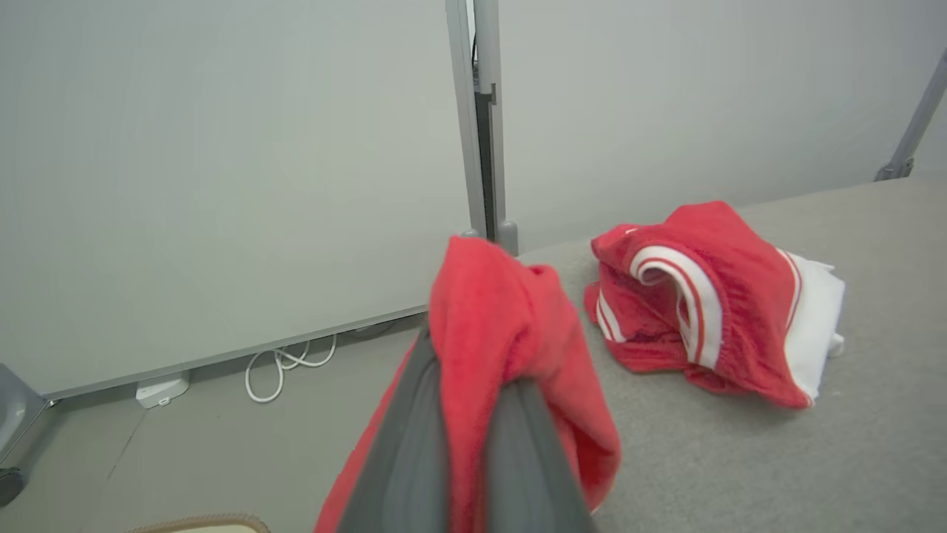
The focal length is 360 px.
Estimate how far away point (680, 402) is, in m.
0.24
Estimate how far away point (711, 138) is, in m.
0.74
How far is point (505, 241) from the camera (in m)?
0.76
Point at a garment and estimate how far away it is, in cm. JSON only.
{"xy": [712, 306], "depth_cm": 21.4}
